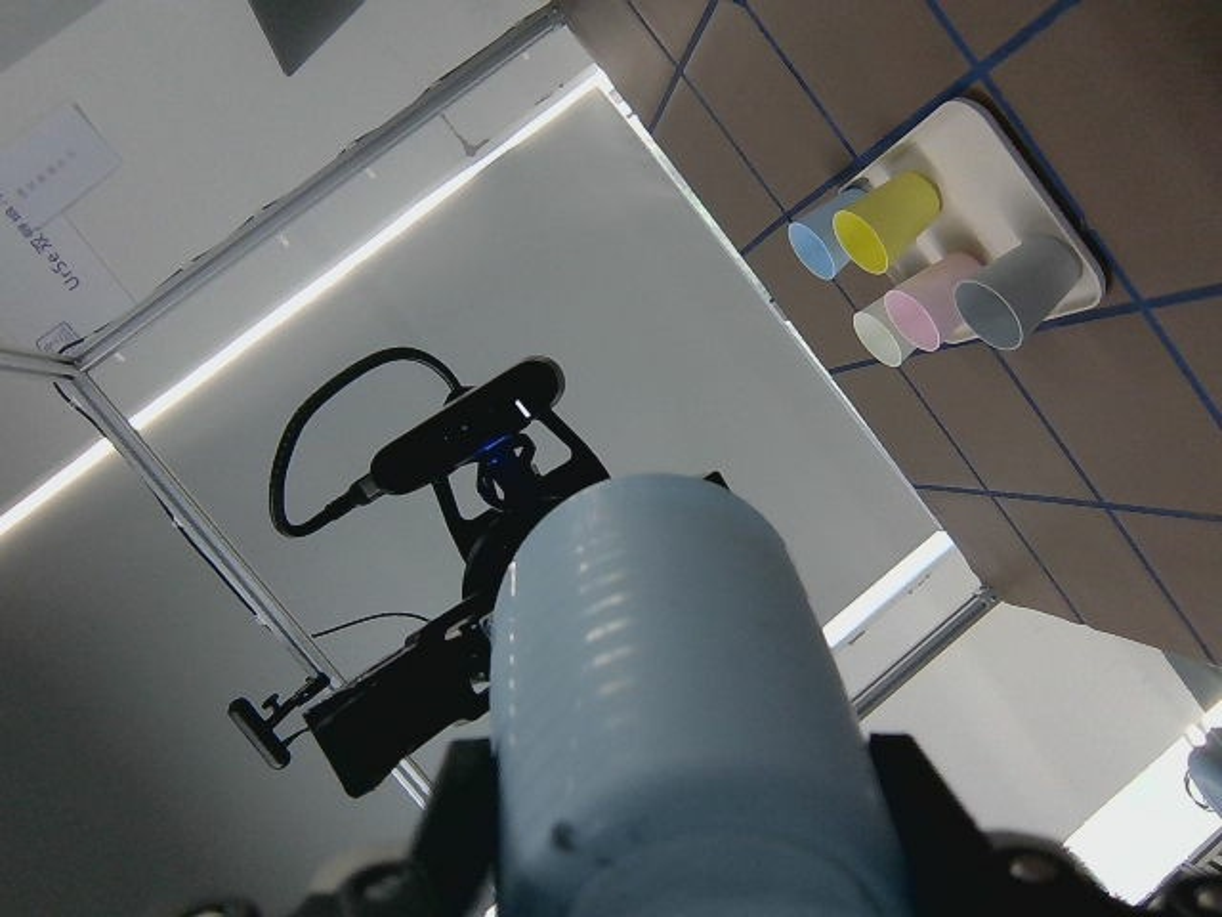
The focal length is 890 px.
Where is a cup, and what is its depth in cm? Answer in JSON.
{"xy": [875, 228], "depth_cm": 85.5}
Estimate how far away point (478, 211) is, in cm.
255.4
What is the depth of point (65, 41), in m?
2.35
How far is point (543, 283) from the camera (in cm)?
260.3
